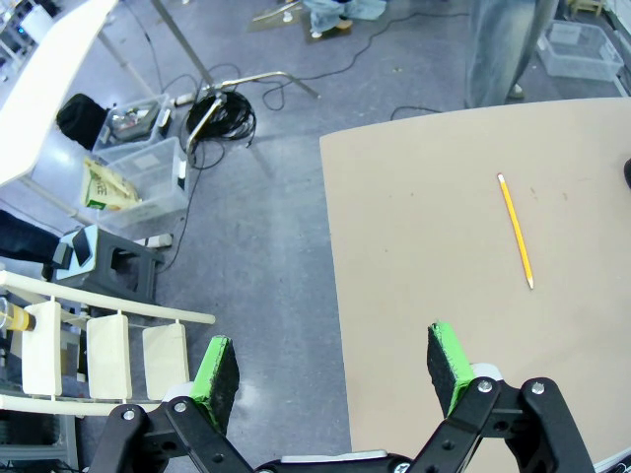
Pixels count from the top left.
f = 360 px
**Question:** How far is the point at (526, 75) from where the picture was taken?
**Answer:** 1.6 metres

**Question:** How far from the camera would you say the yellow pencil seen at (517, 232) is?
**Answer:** 0.5 metres

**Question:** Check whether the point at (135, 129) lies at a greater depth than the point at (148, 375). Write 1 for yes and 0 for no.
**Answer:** 1

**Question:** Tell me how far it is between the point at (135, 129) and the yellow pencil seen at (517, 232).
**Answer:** 2.1 metres

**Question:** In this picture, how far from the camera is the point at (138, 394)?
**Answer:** 1.4 metres

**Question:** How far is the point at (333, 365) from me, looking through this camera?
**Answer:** 1.3 metres

